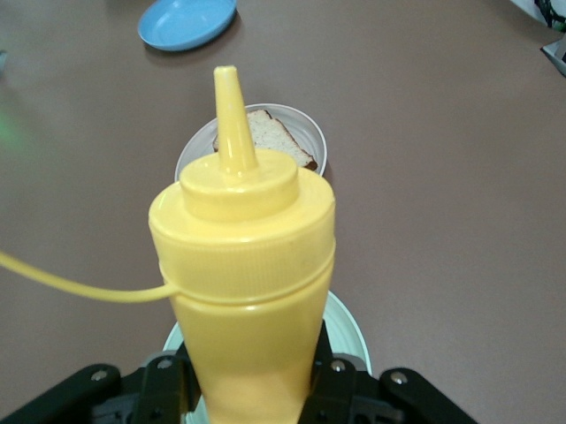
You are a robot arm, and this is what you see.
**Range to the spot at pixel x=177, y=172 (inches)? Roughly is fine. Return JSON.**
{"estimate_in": 18}

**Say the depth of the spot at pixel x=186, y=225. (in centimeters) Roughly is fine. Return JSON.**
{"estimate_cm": 10}

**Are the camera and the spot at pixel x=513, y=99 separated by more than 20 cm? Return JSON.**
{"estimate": true}

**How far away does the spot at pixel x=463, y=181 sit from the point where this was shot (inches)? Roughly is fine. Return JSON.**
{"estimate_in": 15}

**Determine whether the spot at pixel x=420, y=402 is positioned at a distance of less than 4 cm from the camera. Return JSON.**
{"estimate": false}

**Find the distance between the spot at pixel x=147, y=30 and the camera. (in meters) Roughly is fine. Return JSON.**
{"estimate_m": 0.68}

